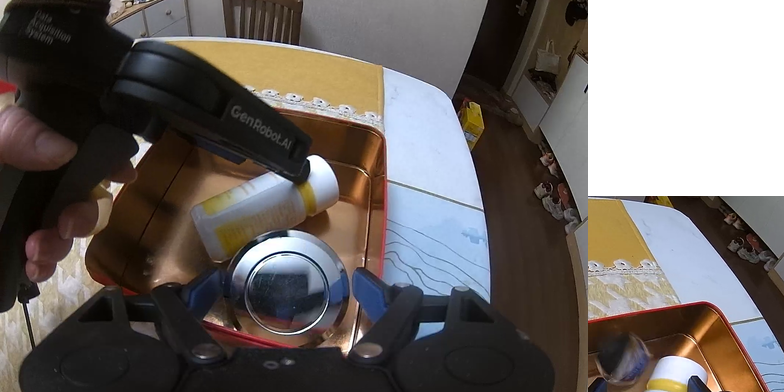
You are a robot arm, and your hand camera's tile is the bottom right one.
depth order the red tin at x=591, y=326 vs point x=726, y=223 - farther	point x=726, y=223
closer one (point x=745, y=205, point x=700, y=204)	point x=745, y=205
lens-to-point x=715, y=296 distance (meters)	0.34
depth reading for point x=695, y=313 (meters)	0.22
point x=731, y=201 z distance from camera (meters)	2.30
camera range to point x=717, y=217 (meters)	2.47
